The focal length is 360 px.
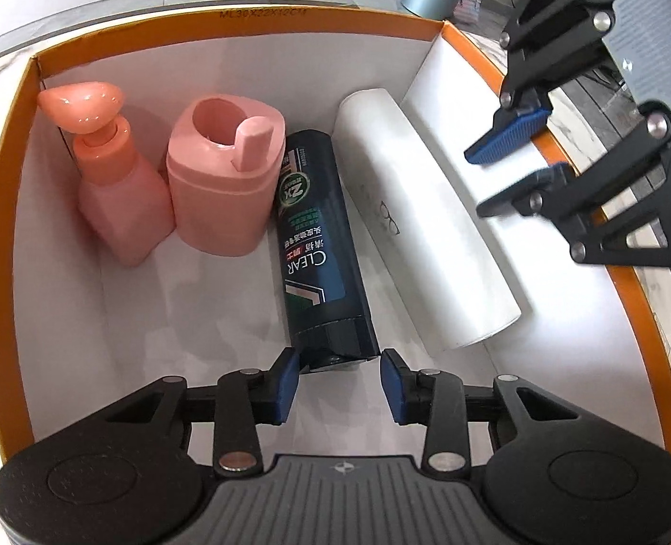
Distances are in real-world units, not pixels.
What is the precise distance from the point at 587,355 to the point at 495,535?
159mm

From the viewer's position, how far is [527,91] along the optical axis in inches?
4.94

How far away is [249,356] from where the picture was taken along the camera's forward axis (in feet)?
0.561

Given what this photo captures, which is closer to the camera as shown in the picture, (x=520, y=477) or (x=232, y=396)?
(x=520, y=477)

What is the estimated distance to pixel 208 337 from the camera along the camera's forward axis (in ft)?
0.556

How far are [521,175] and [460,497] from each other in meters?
0.167

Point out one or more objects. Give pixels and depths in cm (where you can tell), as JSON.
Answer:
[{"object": "box floor", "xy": [150, 316], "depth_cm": 16.4}, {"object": "orange-rimmed white box", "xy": [246, 17]}, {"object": "dark CLEAR shampoo bottle", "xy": [315, 251]}, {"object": "pink holder", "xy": [222, 178], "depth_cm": 13.9}, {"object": "white case", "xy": [418, 240], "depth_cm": 17.7}, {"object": "pink pump bottle", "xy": [113, 183], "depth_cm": 12.5}]

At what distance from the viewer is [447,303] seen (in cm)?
17.1

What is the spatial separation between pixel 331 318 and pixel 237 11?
5.51 inches

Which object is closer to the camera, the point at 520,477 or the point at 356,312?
the point at 520,477

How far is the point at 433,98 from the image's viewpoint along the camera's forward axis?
196 millimetres

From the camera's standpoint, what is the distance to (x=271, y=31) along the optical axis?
0.131 m

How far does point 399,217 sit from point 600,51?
0.130m

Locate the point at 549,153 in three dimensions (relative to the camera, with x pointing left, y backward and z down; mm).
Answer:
(-105, -145, -59)

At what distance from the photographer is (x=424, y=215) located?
174 millimetres

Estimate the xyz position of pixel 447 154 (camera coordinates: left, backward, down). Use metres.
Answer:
(-0.070, -0.206, -0.074)

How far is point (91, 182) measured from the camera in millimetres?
121

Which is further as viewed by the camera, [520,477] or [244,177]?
[244,177]
